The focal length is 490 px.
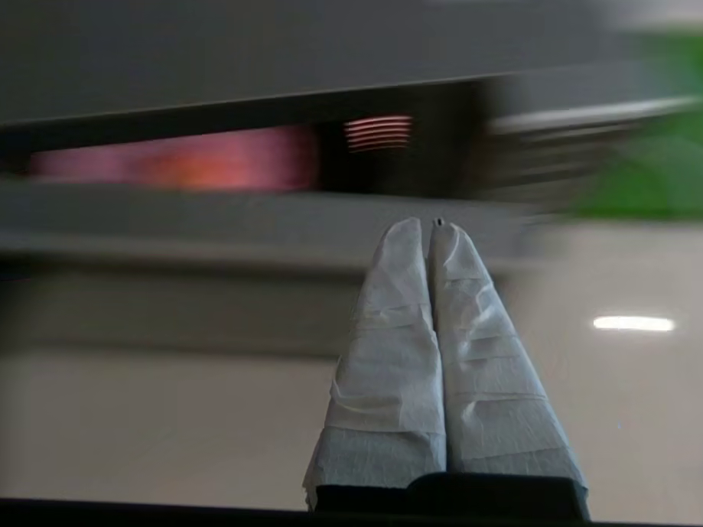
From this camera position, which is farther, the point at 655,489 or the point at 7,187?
the point at 655,489

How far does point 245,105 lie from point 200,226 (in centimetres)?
6.9

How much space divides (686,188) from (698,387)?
228mm

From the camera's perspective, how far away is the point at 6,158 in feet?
0.838

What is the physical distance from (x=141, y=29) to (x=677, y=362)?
1.818ft

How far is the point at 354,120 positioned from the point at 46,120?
15.3 centimetres

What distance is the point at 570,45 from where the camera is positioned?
10.77 inches

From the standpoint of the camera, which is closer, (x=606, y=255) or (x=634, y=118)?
(x=634, y=118)

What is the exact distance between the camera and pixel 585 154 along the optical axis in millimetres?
283

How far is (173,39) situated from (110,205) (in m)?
0.100

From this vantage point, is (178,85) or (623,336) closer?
(178,85)

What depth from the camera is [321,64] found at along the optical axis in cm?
26.5

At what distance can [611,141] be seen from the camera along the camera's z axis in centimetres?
27.5

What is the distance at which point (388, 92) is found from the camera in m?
0.263

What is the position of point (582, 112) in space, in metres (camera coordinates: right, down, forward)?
(0.123, -0.080, 0.256)

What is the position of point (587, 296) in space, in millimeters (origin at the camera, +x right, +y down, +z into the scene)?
(254, 36, 518)

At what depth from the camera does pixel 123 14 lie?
274 millimetres

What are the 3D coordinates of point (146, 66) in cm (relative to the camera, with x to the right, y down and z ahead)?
(-10.6, -10.2, 26.1)

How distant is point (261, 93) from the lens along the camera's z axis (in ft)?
0.842

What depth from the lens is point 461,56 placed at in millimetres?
269

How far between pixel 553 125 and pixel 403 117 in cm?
8.0
